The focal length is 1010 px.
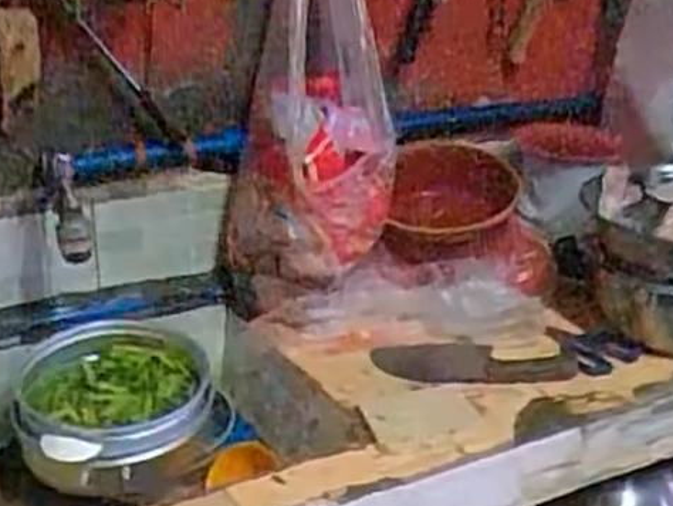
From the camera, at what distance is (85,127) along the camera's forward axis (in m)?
1.23

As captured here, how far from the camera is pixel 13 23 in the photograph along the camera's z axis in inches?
44.28

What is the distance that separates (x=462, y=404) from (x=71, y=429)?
0.44m

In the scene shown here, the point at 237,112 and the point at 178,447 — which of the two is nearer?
the point at 178,447

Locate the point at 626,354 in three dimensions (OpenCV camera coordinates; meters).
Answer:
(0.363, 0.127, 1.260)

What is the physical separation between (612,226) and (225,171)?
1.684ft

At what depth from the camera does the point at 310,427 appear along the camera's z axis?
1.18m

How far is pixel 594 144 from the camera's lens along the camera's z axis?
162.8cm

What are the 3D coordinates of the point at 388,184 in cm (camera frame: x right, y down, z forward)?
(6.3, -8.4, 123.1)

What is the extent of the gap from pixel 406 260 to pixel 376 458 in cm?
37.6

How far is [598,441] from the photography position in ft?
3.82

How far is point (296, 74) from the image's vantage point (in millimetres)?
1336

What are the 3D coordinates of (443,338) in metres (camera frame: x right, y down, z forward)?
(0.138, 0.111, 1.301)

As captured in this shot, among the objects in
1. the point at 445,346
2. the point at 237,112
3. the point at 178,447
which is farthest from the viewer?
the point at 237,112

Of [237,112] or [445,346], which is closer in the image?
[445,346]

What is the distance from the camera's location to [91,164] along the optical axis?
1.25m

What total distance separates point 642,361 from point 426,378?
0.27 m

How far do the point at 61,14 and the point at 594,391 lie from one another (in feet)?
2.61

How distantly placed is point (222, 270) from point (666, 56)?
2.431ft

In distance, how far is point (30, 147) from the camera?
1.22 m

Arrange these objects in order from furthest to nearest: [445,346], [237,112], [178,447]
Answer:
[237,112] > [445,346] > [178,447]

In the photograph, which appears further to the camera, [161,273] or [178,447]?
[161,273]

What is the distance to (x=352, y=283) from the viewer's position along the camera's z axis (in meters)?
1.31
